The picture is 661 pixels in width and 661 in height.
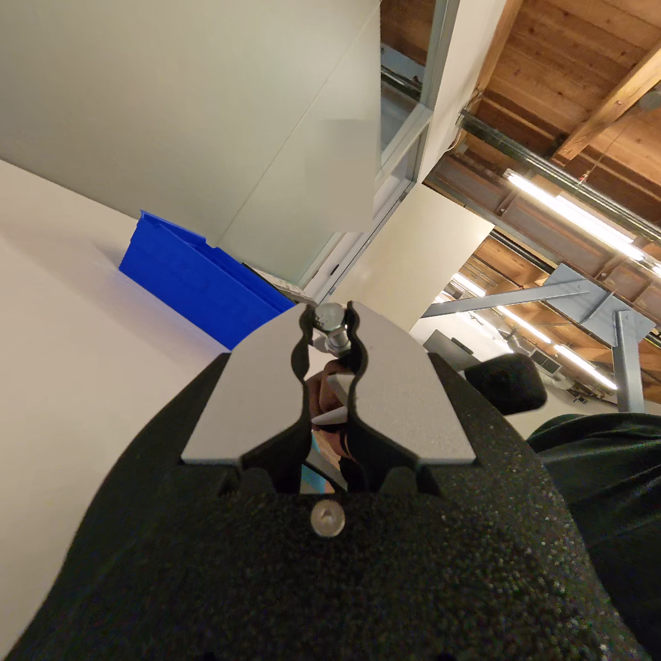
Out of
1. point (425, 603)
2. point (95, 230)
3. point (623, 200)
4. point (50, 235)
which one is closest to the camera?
point (425, 603)

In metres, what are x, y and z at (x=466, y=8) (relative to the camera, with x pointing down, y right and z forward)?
(-1.679, 0.707, 1.444)

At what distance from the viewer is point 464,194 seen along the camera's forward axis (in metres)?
3.280

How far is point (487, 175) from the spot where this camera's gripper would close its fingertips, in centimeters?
398.2

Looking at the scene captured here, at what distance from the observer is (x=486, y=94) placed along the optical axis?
2866 mm

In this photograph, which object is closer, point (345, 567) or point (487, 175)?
point (345, 567)

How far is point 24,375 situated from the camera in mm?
195

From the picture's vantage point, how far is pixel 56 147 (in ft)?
1.862

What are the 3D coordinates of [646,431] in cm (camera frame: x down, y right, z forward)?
(9.9, 31.0, 27.2)

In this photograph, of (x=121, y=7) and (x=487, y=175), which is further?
(x=487, y=175)

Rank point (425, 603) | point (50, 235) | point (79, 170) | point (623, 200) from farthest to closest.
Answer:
point (623, 200) > point (79, 170) > point (50, 235) > point (425, 603)

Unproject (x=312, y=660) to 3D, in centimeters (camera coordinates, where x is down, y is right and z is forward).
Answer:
(4.3, -0.2, 3.6)

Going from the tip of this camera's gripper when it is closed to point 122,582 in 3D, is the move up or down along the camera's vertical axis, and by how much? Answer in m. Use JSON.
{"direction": "down", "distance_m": 0.048}

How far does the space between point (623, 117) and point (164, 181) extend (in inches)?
136.12

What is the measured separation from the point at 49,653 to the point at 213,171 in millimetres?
1099

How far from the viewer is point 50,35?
474mm

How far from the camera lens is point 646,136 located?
7.452ft

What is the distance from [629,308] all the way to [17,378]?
446.1cm

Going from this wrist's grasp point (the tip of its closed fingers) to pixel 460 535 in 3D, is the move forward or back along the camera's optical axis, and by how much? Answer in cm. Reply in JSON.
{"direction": "back", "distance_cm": 9.6}

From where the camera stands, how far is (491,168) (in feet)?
11.594

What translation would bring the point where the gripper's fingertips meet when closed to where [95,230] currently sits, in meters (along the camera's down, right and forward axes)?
(-0.178, -0.438, 0.374)

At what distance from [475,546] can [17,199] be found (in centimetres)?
65.6

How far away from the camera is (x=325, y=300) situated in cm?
316.3

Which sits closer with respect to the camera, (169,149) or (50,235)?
(50,235)

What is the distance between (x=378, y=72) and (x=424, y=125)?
3.108 ft

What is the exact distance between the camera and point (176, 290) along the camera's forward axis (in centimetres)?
43.3

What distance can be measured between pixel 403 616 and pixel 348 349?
0.114 metres
